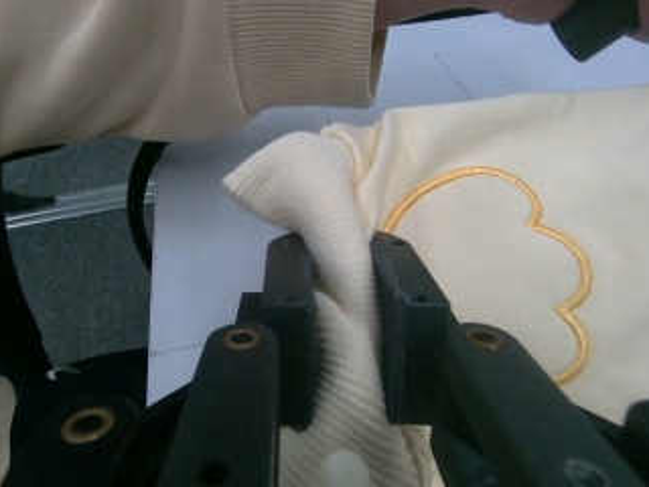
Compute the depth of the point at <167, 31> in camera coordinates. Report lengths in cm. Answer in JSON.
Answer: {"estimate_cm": 17.4}
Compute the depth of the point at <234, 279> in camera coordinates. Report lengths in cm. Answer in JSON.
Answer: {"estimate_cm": 19.7}
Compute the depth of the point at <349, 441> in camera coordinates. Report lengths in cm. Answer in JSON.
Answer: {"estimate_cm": 7.5}
